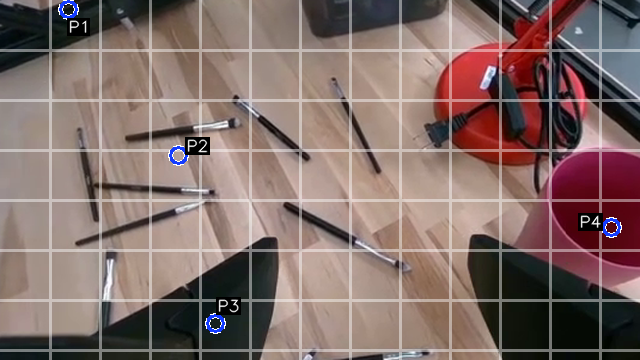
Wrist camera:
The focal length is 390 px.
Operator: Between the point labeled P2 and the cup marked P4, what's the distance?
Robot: 40.9 cm
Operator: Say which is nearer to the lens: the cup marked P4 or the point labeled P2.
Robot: the cup marked P4
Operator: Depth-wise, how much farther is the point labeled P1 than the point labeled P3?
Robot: 51.8 cm
